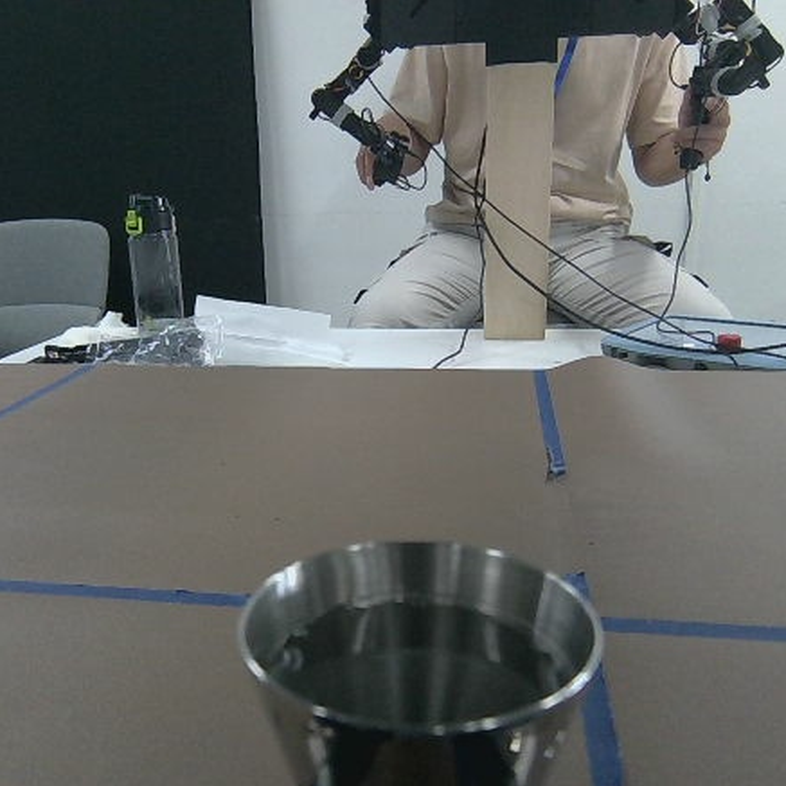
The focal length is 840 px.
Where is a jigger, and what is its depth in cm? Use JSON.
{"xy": [423, 671], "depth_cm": 13.2}
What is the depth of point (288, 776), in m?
0.253
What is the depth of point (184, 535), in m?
0.417
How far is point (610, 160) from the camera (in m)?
1.639
